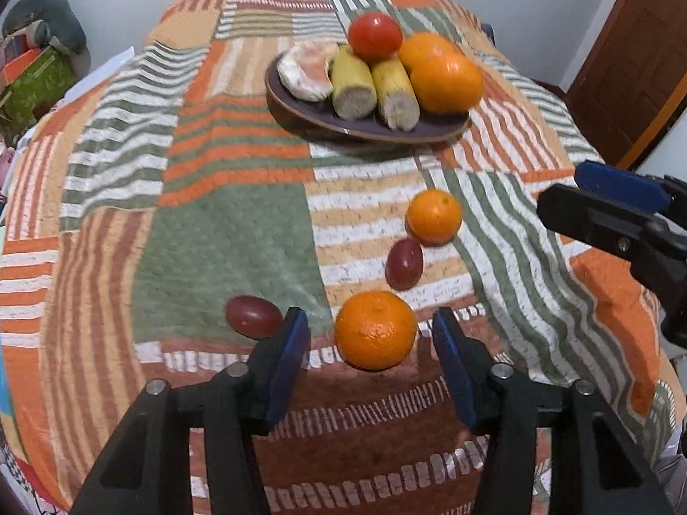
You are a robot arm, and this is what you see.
[request] Which of these is closer to the viewer: the loaded plate seen at (x=322, y=116) or the mandarin seen at (x=374, y=330)?
[reply] mandarin
[request] Tell me if the mandarin seen at (x=374, y=330) is wider than 0.7 inches.
[reply] Yes.
